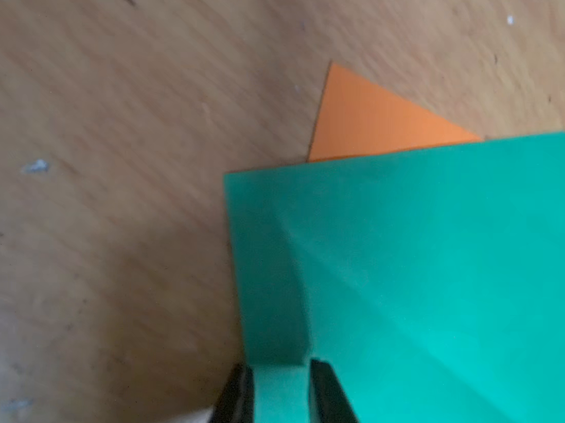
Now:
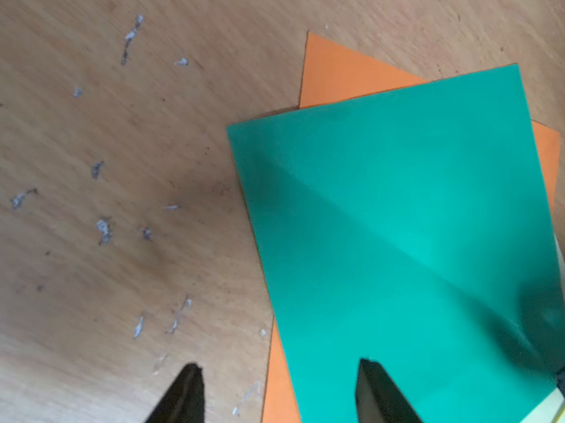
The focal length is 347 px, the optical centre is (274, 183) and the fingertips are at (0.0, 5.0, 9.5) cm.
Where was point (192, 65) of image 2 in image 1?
[56, 170]
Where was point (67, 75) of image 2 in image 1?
out of view
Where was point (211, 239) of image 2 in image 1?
out of view
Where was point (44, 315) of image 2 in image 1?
out of view
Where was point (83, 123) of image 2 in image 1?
out of view
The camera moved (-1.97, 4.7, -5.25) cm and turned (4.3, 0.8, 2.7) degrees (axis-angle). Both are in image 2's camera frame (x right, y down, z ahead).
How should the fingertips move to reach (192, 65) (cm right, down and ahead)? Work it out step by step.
Same point in image 1: (56, 170)
Lens distortion: small
With the camera's turn undone = (56, 170) rotated by (-4.3, -0.8, -2.7) degrees = (49, 207)
Disparity in x = 49 − 192 = -143 px
Pixels from centre = 49 − 274 = -225 px
Depth = (focal length × move right − pixels from centre × move ahead) ÷ disparity = (347 × (-1.97) − (-225) × (-5.25)) ÷ (-143) = (-683.59 − 1181.25) ÷ (-143) = -1864.84 ÷ (-143) = 13.0 cm
Right of the camera ≈ -3.1 cm
Down from the camera ≈ -4.1 cm
Offset = (right, down, depth) − fingertips = (-3.1, -4.1, 13.0) − (0.0, 5.0, 9.5) = (-3.1, -9.1, 3.5) cm
Would the fingertips close on that exact spot? no
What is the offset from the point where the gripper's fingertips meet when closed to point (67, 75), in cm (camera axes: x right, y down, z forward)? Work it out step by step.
Same point in image 1: out of view, so can't triangulate
Estimated depth ≈ 11.4 cm
Right of the camera ≈ -6.9 cm
Down from the camera ≈ -3.3 cm
Offset = (right, down, depth) − fingertips = (-6.9, -3.3, 11.4) − (0.0, 5.0, 9.5) = (-6.9, -8.3, 1.9) cm
Would the fingertips close on that exact spot? no
